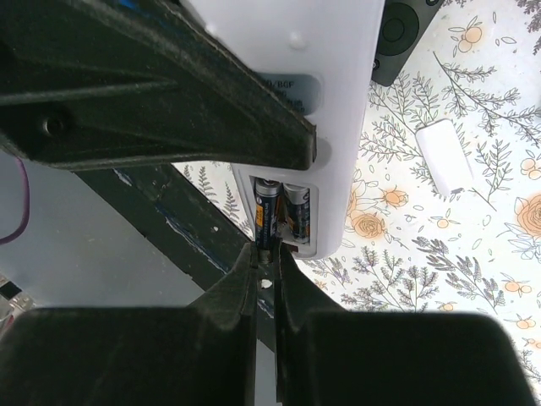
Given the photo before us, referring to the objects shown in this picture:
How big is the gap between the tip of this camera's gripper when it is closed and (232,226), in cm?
23.4

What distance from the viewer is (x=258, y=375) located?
50.7 centimetres

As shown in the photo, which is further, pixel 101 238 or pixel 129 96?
pixel 101 238

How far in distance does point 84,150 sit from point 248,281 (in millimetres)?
60

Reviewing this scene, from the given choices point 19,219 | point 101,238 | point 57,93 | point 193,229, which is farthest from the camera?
point 19,219

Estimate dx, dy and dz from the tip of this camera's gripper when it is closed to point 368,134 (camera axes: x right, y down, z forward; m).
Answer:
(0.083, -0.080, 0.128)

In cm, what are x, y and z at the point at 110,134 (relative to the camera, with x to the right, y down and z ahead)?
(-4.6, -2.0, 9.4)

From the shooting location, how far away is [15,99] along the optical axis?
0.252 ft

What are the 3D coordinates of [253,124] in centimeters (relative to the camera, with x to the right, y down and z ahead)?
(-0.4, -1.9, 7.6)

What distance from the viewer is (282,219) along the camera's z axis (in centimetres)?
13.5

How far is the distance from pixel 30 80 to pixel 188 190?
0.299 m

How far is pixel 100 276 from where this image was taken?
0.519 meters

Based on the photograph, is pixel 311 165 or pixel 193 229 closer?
pixel 311 165

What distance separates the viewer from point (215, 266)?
1.355 feet

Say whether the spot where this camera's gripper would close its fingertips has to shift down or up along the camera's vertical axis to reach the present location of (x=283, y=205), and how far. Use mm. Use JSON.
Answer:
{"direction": "up", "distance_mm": 19}

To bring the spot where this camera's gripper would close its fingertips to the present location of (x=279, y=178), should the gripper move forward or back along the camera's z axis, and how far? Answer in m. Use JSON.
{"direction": "back", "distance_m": 0.044}

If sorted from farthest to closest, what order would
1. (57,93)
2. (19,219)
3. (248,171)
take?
1. (19,219)
2. (248,171)
3. (57,93)

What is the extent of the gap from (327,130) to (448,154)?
0.218 metres

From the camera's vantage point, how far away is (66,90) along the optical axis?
0.248 ft

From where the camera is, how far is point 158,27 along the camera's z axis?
0.061 m

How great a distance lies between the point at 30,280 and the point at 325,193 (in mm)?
689

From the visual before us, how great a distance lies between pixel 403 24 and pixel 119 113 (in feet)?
0.689

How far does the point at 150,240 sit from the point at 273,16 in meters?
0.413

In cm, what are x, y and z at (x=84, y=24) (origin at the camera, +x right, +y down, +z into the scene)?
(-3.7, -3.7, 6.6)

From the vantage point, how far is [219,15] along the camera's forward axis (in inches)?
2.50

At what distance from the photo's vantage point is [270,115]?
0.238 ft

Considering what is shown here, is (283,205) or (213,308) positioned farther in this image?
(283,205)
